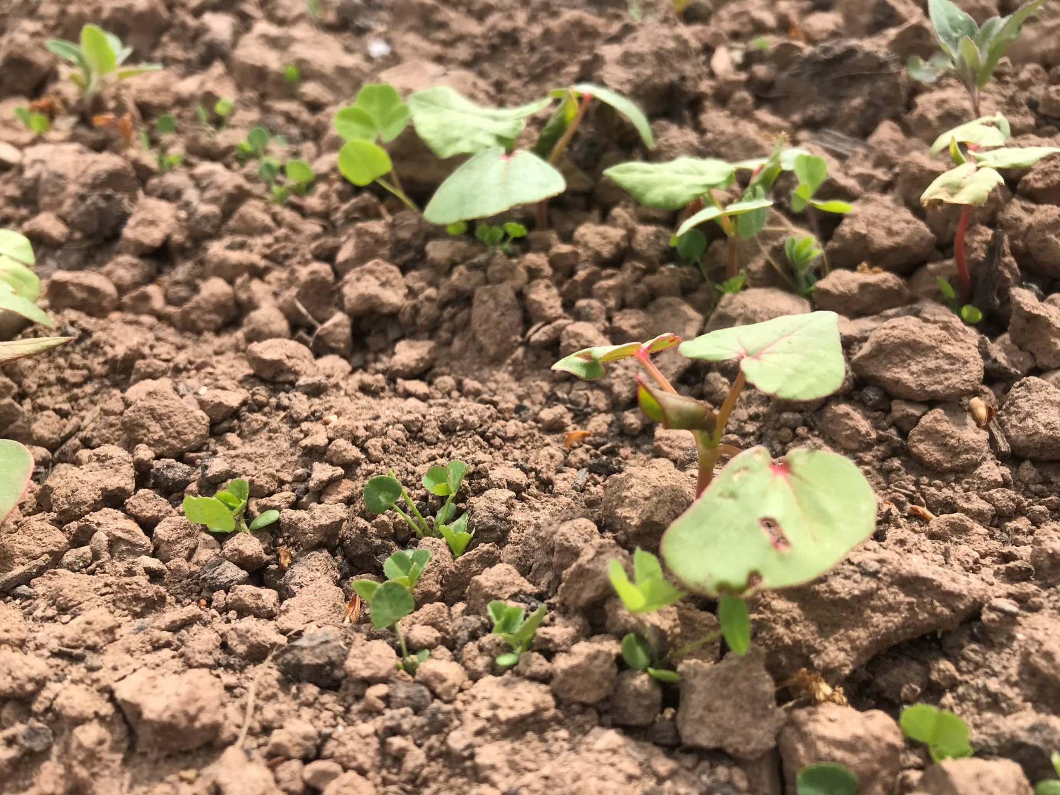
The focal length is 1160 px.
1. Which would the camera see as farther away: the seedling sprout at x=397, y=599 or the red stem at x=962, y=254? Reply in plain English.
Of the seedling sprout at x=397, y=599 and the red stem at x=962, y=254, the camera is farther from the red stem.
2. Is the spot at pixel x=83, y=592 nearer to the point the photo was taken from than the spot at pixel x=495, y=144? (yes/no)
Yes
3. Camera distance of the spot at pixel x=412, y=402, in millimetres? Reply in plain English.
The spot at pixel x=412, y=402 has a depth from the camera of 291 millimeters.
4. Can you tell how far the spot at pixel x=1053, y=36 is from the camera, in millimetres? Reply in plain English.
The camera depth at the spot at pixel x=1053, y=36 is 331 millimeters.
